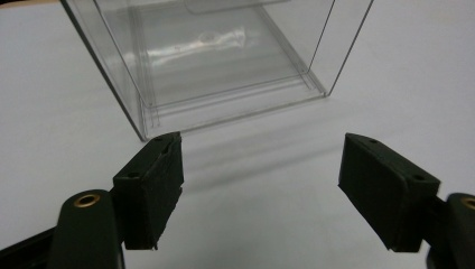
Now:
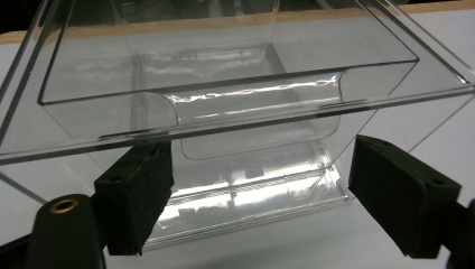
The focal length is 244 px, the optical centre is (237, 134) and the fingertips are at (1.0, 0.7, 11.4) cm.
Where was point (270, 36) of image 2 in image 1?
out of view
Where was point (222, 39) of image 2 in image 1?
out of view
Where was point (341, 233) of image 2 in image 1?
[321, 120]
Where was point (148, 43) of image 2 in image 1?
out of view
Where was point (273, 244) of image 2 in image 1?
[266, 129]
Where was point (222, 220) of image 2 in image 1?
[221, 115]
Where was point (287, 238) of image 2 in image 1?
[276, 124]
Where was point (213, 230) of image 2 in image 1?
[214, 123]
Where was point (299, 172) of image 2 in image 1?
[281, 77]
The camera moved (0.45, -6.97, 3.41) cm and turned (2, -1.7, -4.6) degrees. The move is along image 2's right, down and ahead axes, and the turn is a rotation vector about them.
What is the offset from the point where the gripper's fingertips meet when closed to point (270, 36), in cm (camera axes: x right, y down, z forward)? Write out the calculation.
Same point in image 1: out of view, so can't triangulate
Estimated depth ≈ 27.7 cm
Right of the camera = (x - centre x) × depth / focal length = (270 - 237) × 27.7 / 244 = 3.7 cm
Down from the camera = (y - centre y) × depth / focal length = (36 - 134) × 27.7 / 244 = -11.1 cm
Offset = (right, down, depth) - fingertips = (3.7, -11.1, 27.7) - (1.0, 0.7, 11.4) = (2.7, -11.8, 16.3) cm
Between the fingers? no
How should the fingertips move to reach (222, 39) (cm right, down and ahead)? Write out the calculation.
Same point in image 1: out of view, so can't triangulate
Estimated depth ≈ 27.6 cm
Right of the camera = (x - centre x) × depth / focal length = (222 - 237) × 27.6 / 244 = -1.7 cm
Down from the camera = (y - centre y) × depth / focal length = (39 - 134) × 27.6 / 244 = -10.7 cm
Offset = (right, down, depth) - fingertips = (-1.7, -10.7, 27.6) - (1.0, 0.7, 11.4) = (-2.7, -11.4, 16.2) cm
Between the fingers? no
